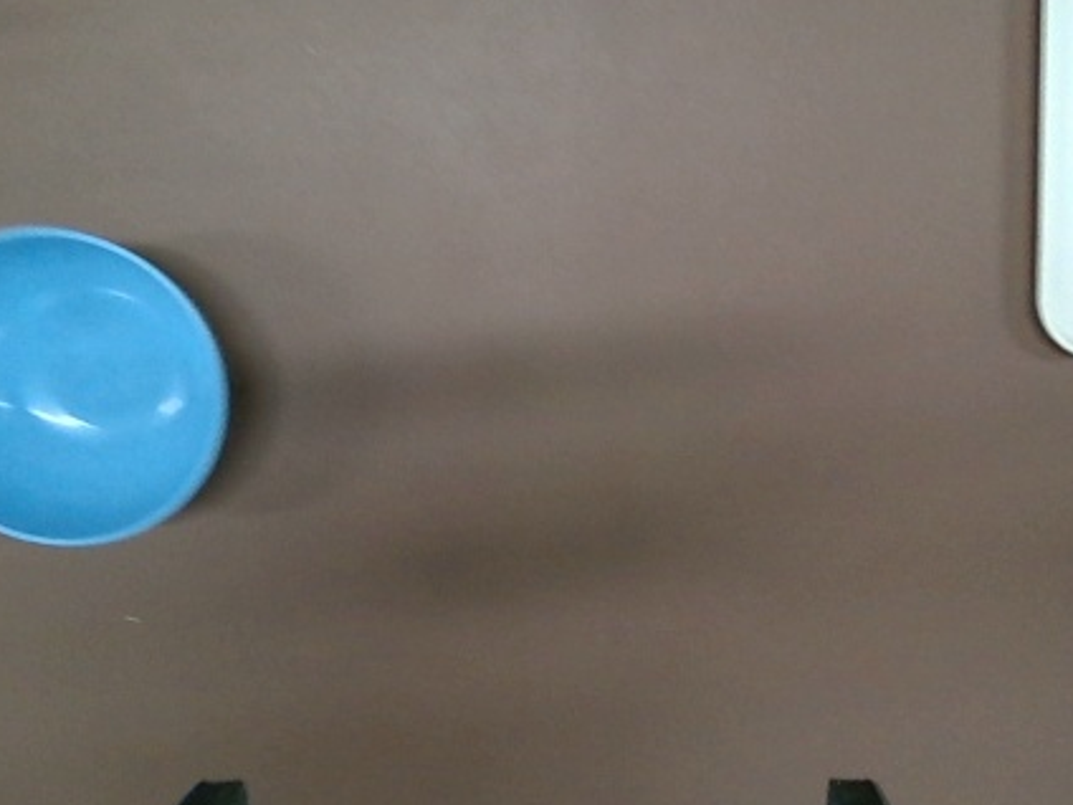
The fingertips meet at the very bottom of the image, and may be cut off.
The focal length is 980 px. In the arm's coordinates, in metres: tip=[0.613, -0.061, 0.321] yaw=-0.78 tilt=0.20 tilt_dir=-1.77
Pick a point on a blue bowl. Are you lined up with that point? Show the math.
Blue bowl: at (51, 388)
Spot straight below the gripper: (504, 390)
Error right in the image ≈ -0.204 m
Error up in the image ≈ 0.014 m
Image right, in the arm's axes = (cos(yaw), sin(yaw)) = (cos(-0.78), sin(-0.78)) = (0.711, -0.703)
Image up, in the arm's axes = (-sin(yaw), cos(yaw)) = (0.703, 0.711)
Move = error right × image right + error up × image up = -0.204 × (0.711, -0.703) + 0.014 × (0.703, 0.711) = (-0.135, 0.153) m
Goal = tip + move = (0.613, -0.061) + (-0.135, 0.153) = (0.478, 0.092) m
Length of the move = √((-0.135)² + 0.153²) = 0.204 m
Lined up (within 0.02 m)? 0.204 ≥ 0.02, so no
